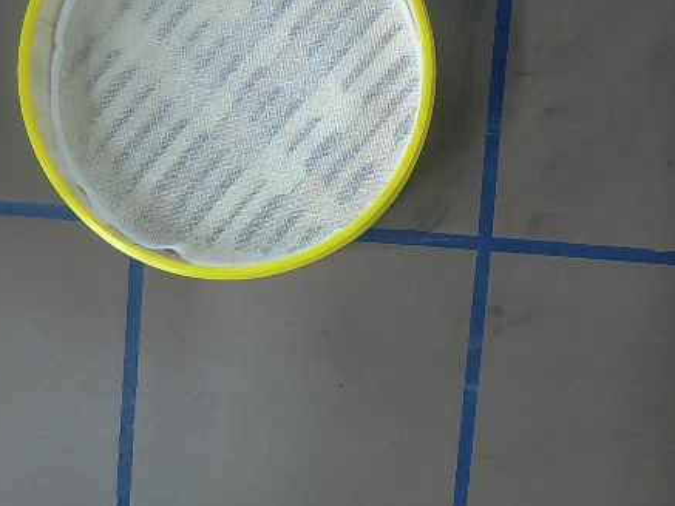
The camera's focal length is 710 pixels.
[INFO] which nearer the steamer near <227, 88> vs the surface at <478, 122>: steamer near <227, 88>
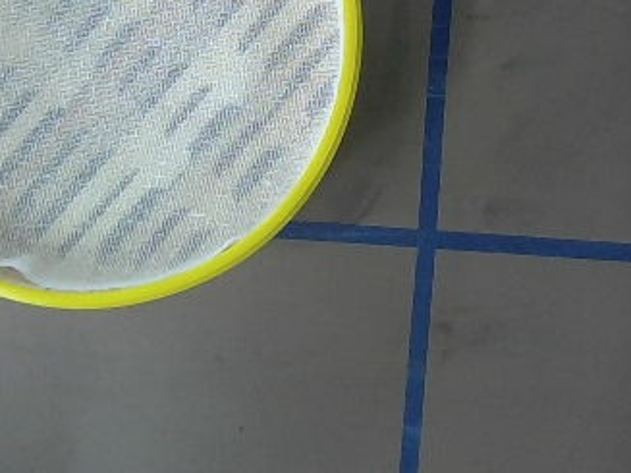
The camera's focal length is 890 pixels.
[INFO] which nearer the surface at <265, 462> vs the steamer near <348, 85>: steamer near <348, 85>
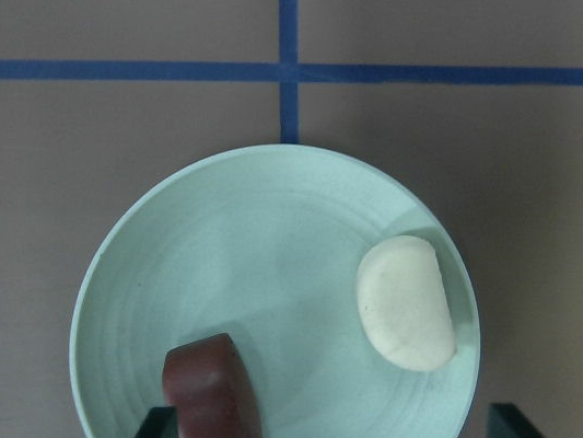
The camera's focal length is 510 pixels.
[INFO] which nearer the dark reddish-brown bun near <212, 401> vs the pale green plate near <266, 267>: dark reddish-brown bun
